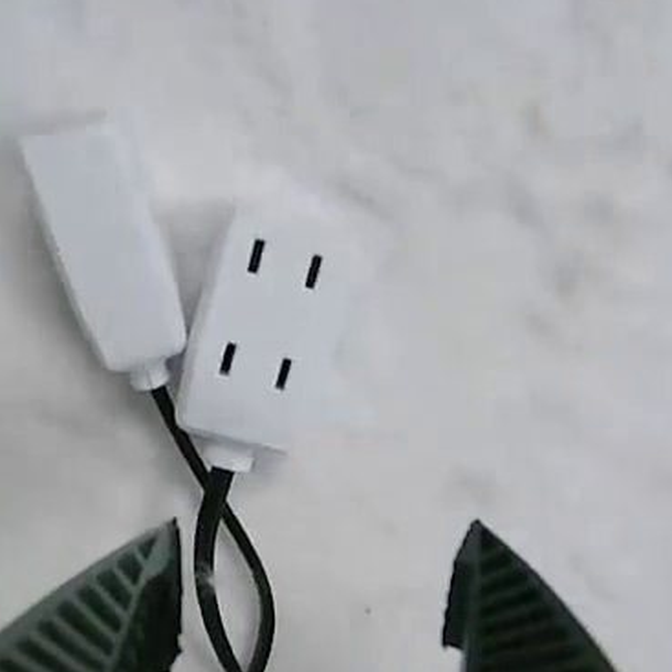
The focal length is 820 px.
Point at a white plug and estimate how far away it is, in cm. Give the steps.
Location: (259, 381)
Edges: (193, 329), (333, 357)
Apparent size = sqrt((333 - 193)^2 + (357 - 329)^2) = 143 px
Actual size ≈ 3.2 cm
Depth = focal length * actual size / apparent size = 820 * 3.2 / 143 = 18.3 cm
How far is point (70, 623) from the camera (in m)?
0.103
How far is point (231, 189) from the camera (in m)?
0.187
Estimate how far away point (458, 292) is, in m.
0.190
